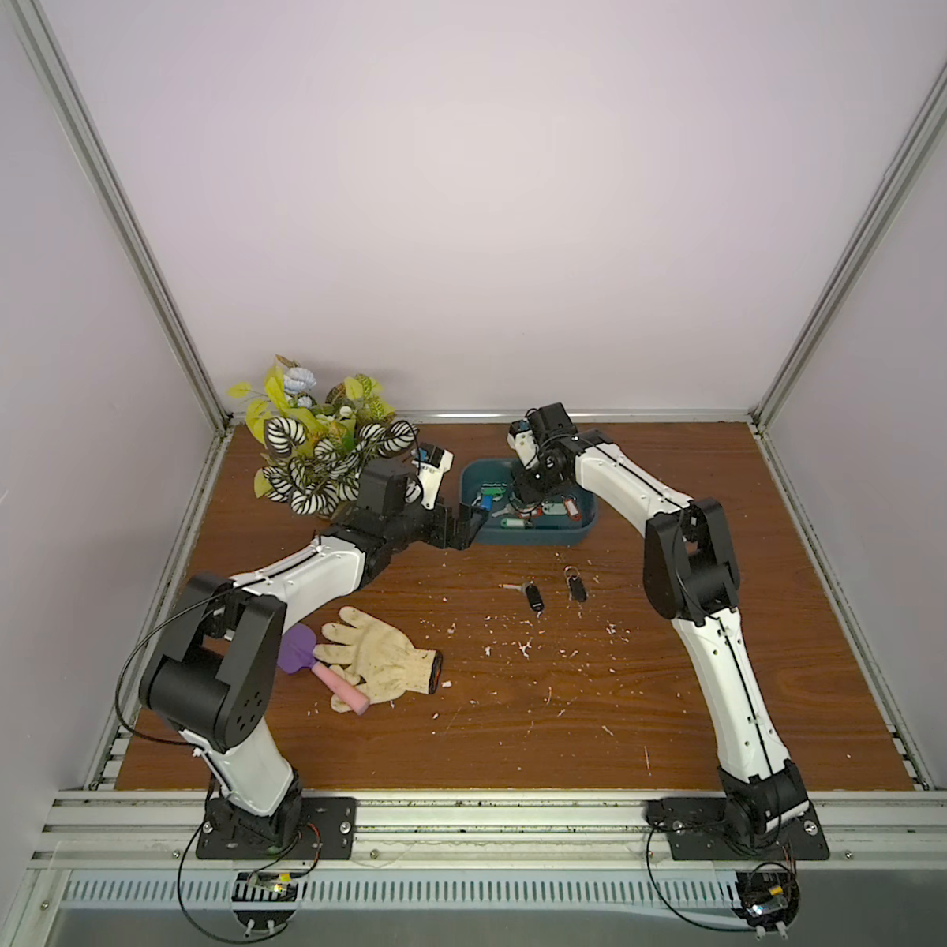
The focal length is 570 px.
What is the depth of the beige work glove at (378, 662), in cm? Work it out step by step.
Real span ≈ 20.5 cm
Endpoints: (322, 633), (434, 691)
Apparent span = √((434 − 322)² + (691 − 633)²) = 126 px
Distance = focal length × real span / apparent span = 570 × 20.5 / 126 = 92.7 cm
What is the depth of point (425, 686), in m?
0.87
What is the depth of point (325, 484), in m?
0.89
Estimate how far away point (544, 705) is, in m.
0.86
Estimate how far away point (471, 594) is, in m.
0.98
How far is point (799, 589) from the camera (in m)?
0.99
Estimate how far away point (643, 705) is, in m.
0.87
